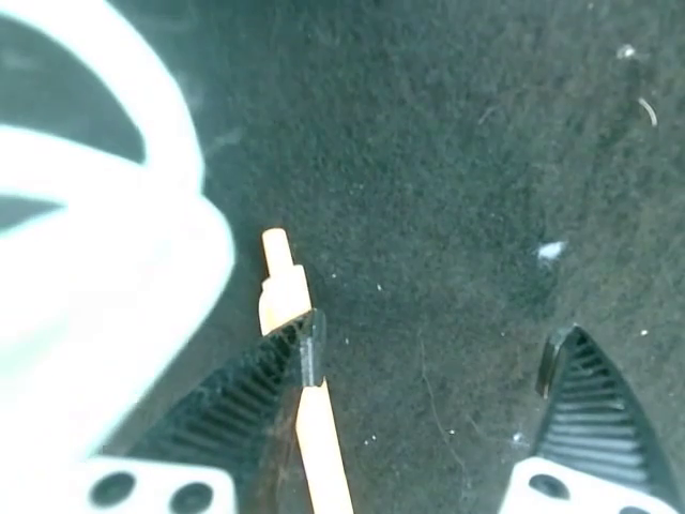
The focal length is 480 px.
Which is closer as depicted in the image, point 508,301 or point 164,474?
point 164,474

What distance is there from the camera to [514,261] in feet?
0.445

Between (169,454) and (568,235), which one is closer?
(169,454)

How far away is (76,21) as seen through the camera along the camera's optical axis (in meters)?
0.123

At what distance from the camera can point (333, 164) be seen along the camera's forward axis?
131 millimetres

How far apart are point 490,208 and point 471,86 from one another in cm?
3.2

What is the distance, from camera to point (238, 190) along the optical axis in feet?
0.446

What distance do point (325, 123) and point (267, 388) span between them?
0.069 m

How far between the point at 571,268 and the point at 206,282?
0.343 feet

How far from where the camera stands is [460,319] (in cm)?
14.3

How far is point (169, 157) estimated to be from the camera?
0.134 meters

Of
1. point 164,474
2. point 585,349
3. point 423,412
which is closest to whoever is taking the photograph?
point 164,474

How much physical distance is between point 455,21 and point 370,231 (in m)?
0.057

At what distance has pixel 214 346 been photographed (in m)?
0.149

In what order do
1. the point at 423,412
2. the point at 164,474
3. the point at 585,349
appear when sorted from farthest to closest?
the point at 423,412 > the point at 585,349 > the point at 164,474

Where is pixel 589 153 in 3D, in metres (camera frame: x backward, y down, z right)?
(-0.125, -0.025, 0.064)

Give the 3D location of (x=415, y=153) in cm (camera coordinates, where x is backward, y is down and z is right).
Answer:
(-12.8, -2.6, 2.0)

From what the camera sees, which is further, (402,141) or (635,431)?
(402,141)

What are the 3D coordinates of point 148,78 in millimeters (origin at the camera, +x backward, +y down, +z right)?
(-128, -45, -50)

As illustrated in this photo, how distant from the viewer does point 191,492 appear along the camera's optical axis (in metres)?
0.074

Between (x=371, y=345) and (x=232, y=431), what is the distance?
65 millimetres

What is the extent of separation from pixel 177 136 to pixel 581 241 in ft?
0.372

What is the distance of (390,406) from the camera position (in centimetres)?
15.5
